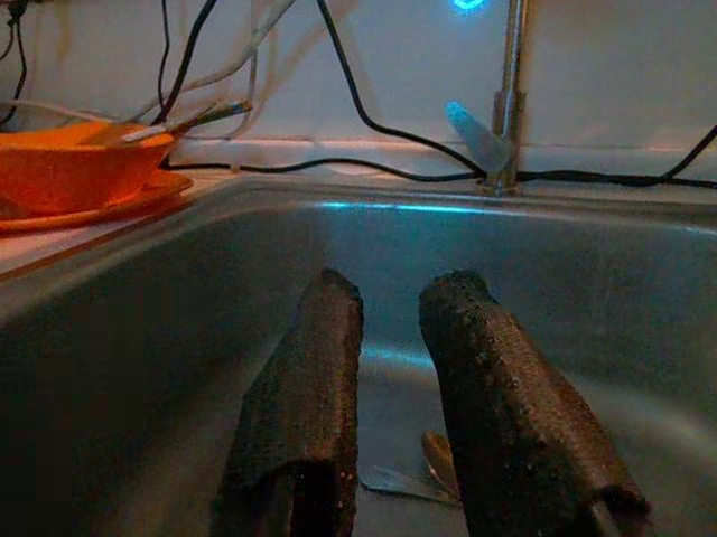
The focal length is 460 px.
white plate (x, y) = white plate not found
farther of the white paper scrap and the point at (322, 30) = no white paper scrap in view
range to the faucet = 0.390 m
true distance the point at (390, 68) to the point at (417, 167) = 0.104 m
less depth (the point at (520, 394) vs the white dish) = not in view
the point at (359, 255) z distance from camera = 0.441 m
